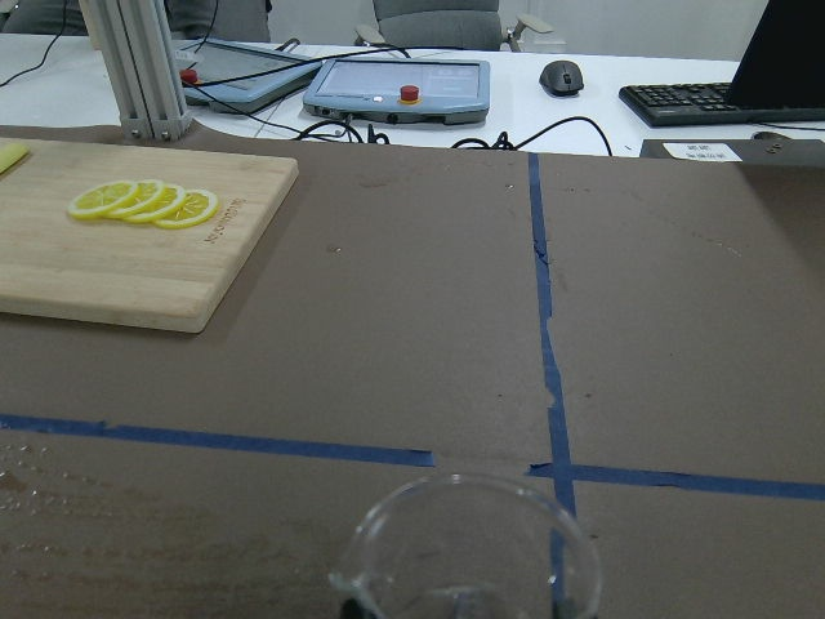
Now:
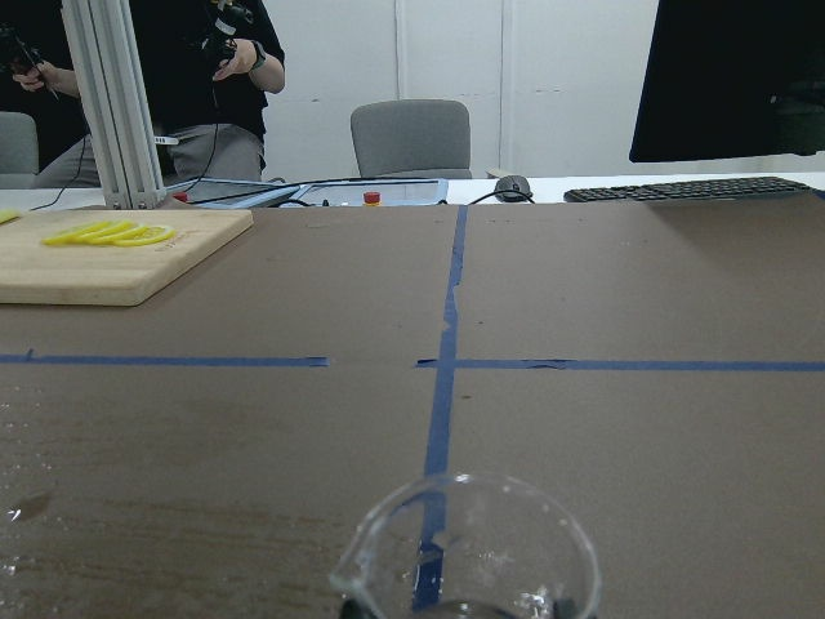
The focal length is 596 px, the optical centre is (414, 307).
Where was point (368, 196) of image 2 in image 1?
[404, 93]
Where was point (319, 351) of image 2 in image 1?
[419, 439]
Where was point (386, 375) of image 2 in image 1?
[500, 489]
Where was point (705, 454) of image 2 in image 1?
out of view
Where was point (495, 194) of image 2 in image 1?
[542, 82]
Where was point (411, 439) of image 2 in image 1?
[546, 607]
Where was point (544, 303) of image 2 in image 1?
[651, 362]
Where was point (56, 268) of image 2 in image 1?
[97, 271]
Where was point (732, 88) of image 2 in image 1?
out of view
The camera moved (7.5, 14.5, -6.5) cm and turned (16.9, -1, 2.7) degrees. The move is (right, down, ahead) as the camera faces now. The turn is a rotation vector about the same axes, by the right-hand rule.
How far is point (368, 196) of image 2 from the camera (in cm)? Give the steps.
In image 1: (404, 93)
Lens distortion: small
Corrected for the turn = (404, 93) rotated by (-16.9, 1, -2.7) degrees = (409, 278)
Parallax in y = 278 - 196 = 82 px
Pixels from centre = 278 - 307 = -29 px
Depth = (focal length * move down - pixels from centre * move ahead) / parallax = (596 * 14.5 - (-29) * (-6.5)) / 82 = (8642 - 188.5) / 82 = 8453.5 / 82 = 103.1 cm
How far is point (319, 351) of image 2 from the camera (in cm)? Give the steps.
In image 1: (419, 439)
Lens distortion: small
Corrected for the turn = (419, 439) rotated by (-16.9, 1, -2.7) degrees = (442, 642)
Parallax in y = 642 - 351 = 291 px
Pixels from centre = 642 - 307 = 335 px
Depth = (focal length * move down - pixels from centre * move ahead) / parallax = (596 * 14.5 - 335 * (-6.5)) / 291 = (8642 - (-2177.5)) / 291 = 10819.5 / 291 = 37.2 cm
